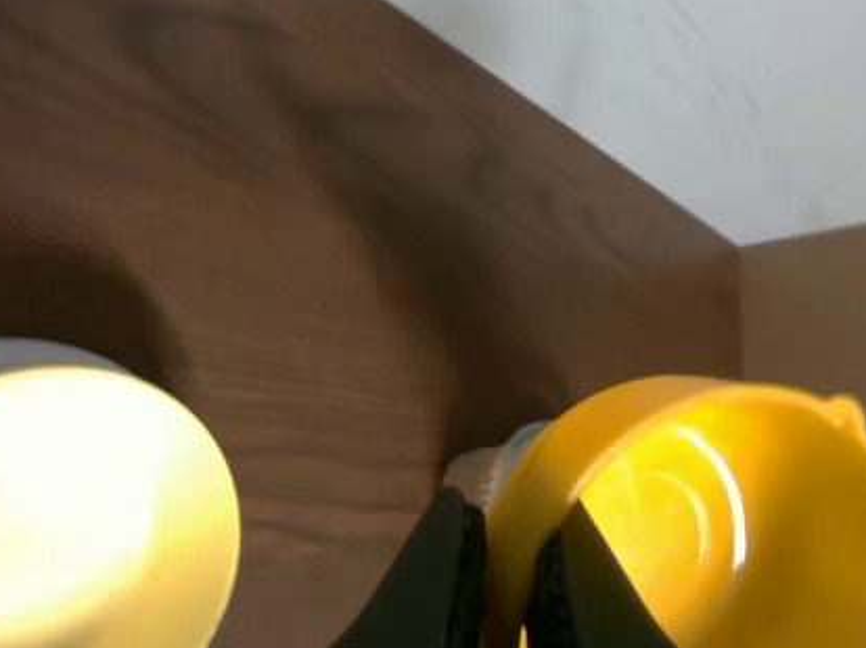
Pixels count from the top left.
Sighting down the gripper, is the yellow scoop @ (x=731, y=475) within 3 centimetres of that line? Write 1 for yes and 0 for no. 0
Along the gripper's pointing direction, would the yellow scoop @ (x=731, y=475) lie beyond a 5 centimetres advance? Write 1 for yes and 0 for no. 0
